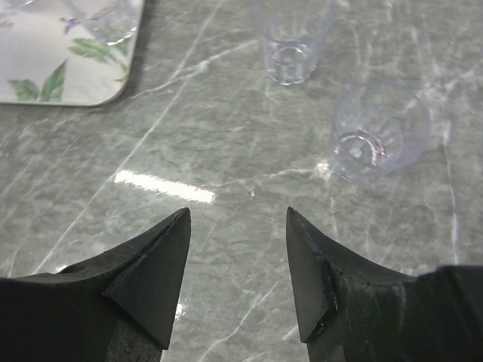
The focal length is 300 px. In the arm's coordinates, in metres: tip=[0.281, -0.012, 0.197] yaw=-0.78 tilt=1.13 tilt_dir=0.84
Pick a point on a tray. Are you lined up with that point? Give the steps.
Tray: pixel (45, 60)
Where the gripper would land if lowered vertically: (261, 238)
Error right in the picture ~ -0.298 m
Error up in the picture ~ 0.241 m
Picture right, in the arm's axes = (cos(yaw), sin(yaw)) = (cos(-0.78), sin(-0.78)) = (0.711, -0.703)
Picture up, in the arm's axes = (-sin(yaw), cos(yaw)) = (0.703, 0.711)
Move = error right * picture right + error up * picture up = -0.298 * (0.711, -0.703) + 0.241 * (0.703, 0.711) = (-0.042, 0.381) m
Target = tip + move = (0.281, -0.012) + (-0.042, 0.381) = (0.239, 0.369) m
Distance to move = sqrt((-0.042)**2 + 0.381**2) = 0.383 m
Lined up (within 0.02 m)? 0.383 >= 0.02, so no
